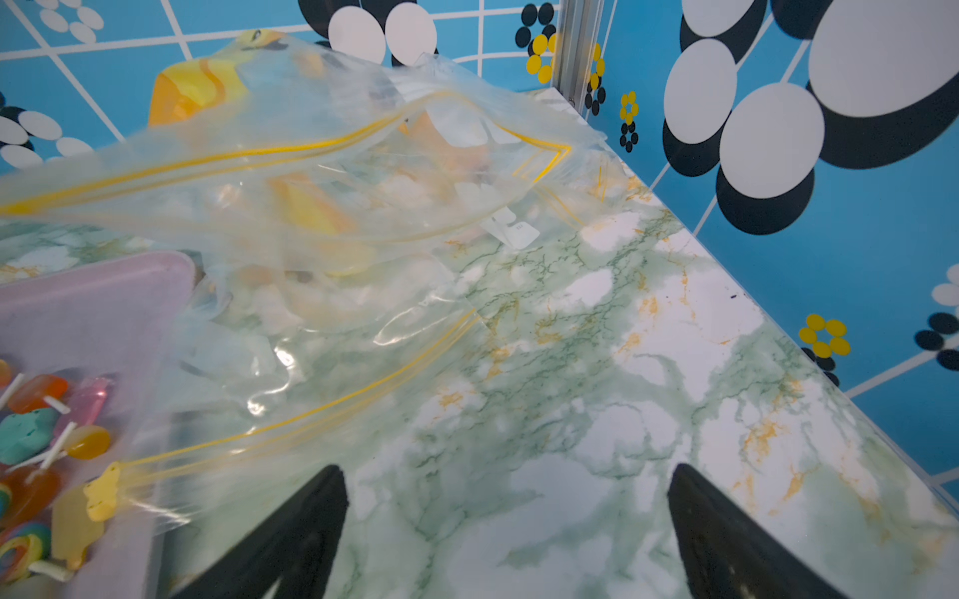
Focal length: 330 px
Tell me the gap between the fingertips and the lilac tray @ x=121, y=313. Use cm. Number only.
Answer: 27.4
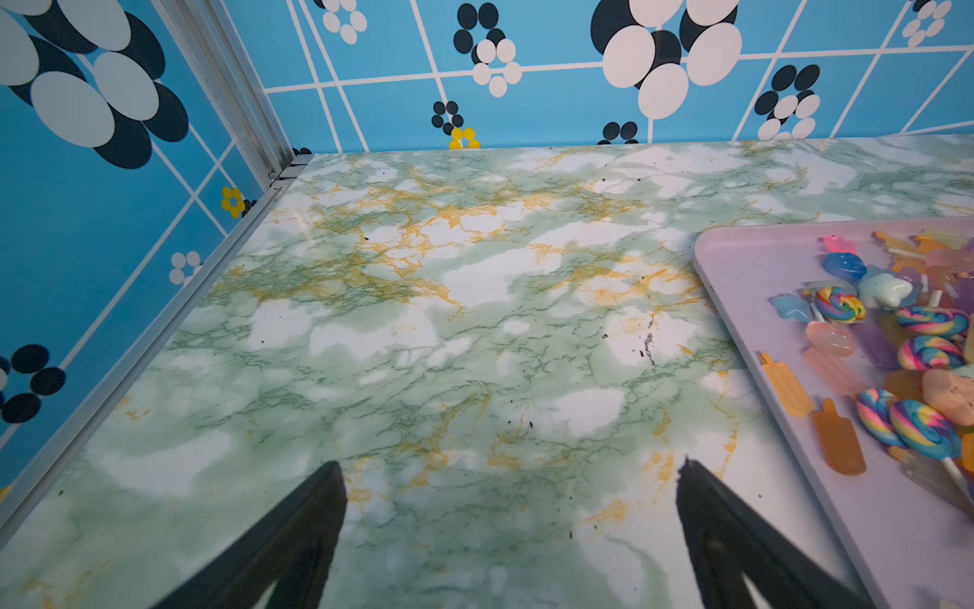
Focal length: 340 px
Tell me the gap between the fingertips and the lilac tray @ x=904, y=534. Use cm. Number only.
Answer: 18.9
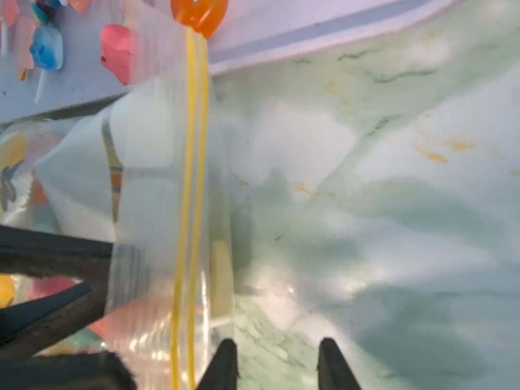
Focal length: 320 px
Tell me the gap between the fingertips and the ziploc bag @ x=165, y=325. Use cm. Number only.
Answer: 3.2
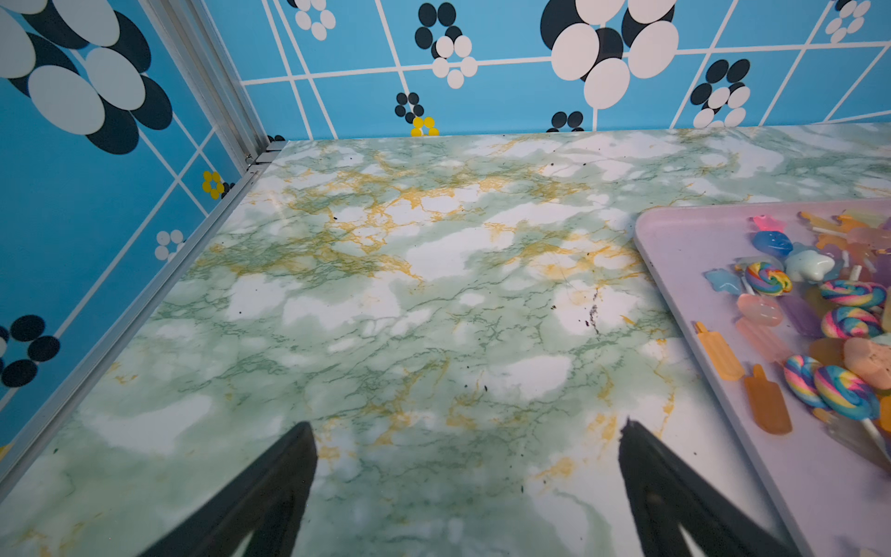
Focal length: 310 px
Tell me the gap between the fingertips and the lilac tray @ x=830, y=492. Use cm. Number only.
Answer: 18.9
